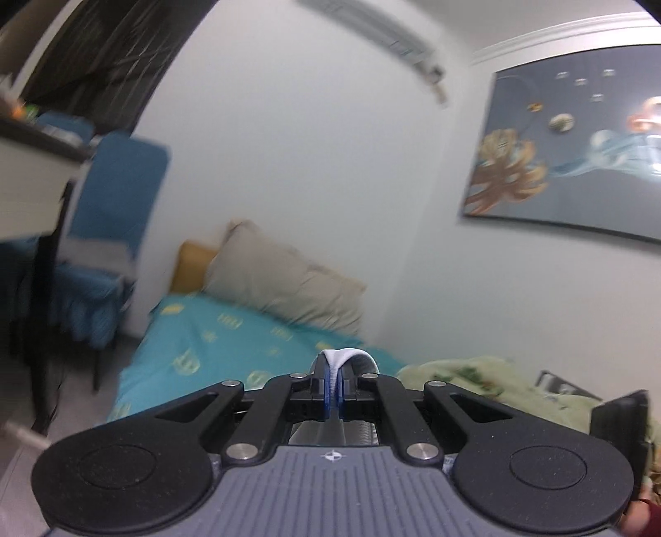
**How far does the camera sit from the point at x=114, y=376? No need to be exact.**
The depth is 93 centimeters.

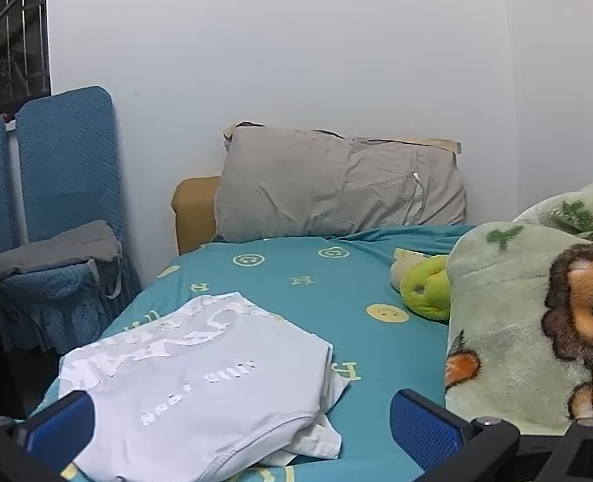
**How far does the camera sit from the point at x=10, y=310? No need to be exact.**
The depth is 102 centimeters.

